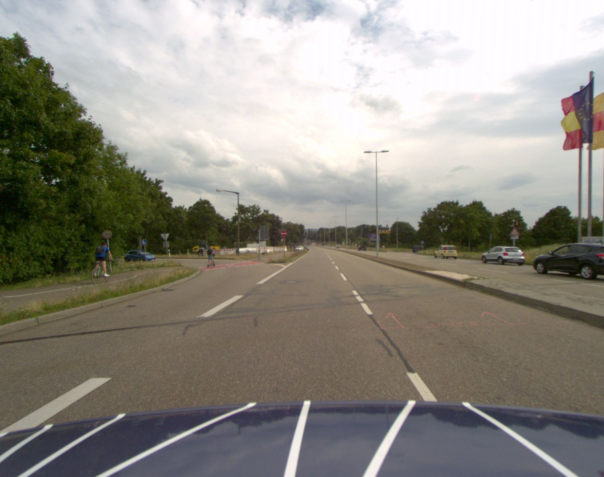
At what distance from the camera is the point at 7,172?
29.7 feet

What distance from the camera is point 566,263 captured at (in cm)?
1390

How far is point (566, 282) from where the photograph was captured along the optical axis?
35.3ft

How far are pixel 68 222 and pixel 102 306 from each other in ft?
27.2

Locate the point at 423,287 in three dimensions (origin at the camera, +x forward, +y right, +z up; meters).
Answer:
(9.70, 3.84, -1.58)

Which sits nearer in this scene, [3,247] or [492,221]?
[3,247]

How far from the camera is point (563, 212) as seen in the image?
7715 cm

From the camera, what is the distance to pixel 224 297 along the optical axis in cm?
1027

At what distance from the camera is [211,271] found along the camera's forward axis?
22.5m

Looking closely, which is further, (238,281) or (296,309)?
(238,281)

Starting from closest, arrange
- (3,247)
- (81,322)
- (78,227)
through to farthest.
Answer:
(81,322)
(3,247)
(78,227)

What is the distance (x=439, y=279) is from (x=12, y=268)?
15.6m

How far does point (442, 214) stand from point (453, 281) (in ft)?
218

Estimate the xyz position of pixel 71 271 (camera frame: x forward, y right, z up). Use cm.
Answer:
(1534, -1132, -165)

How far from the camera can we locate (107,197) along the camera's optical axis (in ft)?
49.4

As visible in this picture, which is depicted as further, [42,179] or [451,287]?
[42,179]

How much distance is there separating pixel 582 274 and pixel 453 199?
66410mm

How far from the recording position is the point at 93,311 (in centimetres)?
826

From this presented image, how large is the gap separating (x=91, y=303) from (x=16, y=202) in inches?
184

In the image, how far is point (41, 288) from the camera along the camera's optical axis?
12073mm

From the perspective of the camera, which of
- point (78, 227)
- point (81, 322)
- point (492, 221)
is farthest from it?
point (492, 221)

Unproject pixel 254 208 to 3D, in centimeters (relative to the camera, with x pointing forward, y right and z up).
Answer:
(7392, -1130, 693)

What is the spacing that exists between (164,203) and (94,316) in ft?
151
